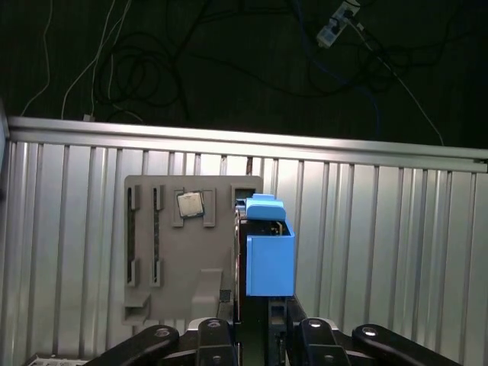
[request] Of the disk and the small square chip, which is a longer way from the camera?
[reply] small square chip
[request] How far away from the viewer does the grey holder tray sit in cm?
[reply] 44.9
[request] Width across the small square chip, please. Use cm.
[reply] 3.4
